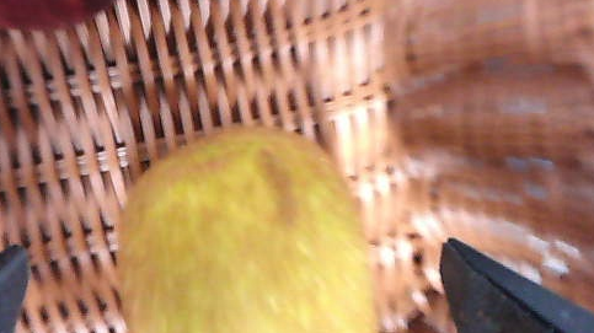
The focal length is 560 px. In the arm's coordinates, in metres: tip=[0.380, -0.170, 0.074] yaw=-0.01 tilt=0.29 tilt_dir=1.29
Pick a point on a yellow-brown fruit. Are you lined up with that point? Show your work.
Yellow-brown fruit: at (245, 277)
Going straight down, the gripper lands at: (241, 257)
Error right in the picture ≈ 0.000 m
Error up in the picture ≈ 0.001 m
Picture right, in the arm's axes = (cos(yaw), sin(yaw)) = (cos(-0.01), sin(-0.01)) = (1.000, -0.010)
Picture up, in the arm's axes = (-sin(yaw), cos(yaw)) = (0.010, 1.000)
Move = error right × picture right + error up × picture up = 0.000 × (1.000, -0.010) + 0.001 × (0.010, 1.000) = (0.000, 0.001) m
New position = tip + move = (0.380, -0.170) + (0.000, 0.001) = (0.380, -0.169) m
Distance to move = √(0.000² + 0.001²) = 0.001 m
Lined up (within 0.02 m)? 0.001 < 0.02, so yes
